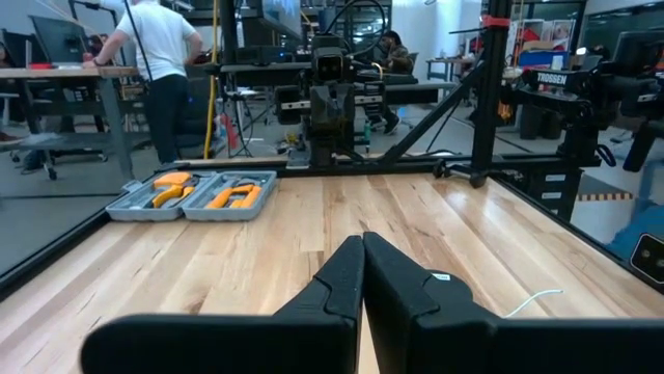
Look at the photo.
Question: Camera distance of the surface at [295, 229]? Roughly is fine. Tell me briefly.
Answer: Its depth is about 21 in.

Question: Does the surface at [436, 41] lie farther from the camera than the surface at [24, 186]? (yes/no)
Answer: yes

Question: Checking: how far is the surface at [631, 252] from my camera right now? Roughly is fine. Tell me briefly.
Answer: It's 16 in away.

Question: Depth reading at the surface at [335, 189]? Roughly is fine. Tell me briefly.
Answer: Roughly 27 in.

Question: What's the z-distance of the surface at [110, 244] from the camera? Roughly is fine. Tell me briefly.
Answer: Approximately 20 in.

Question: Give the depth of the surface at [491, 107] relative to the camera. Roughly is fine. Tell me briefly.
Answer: Roughly 28 in from the viewpoint.

